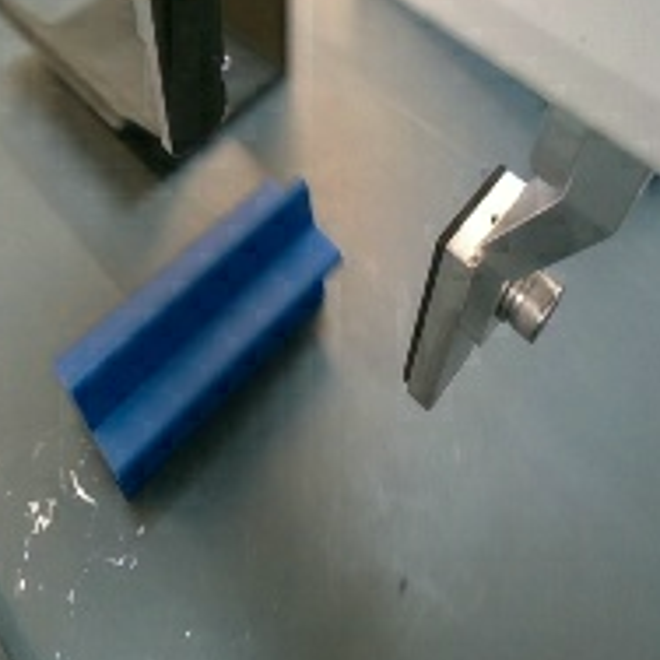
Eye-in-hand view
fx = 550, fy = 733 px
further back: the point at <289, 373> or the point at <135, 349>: The point at <289, 373>.
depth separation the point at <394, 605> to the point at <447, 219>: 7.8cm.
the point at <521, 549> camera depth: 18.9cm.
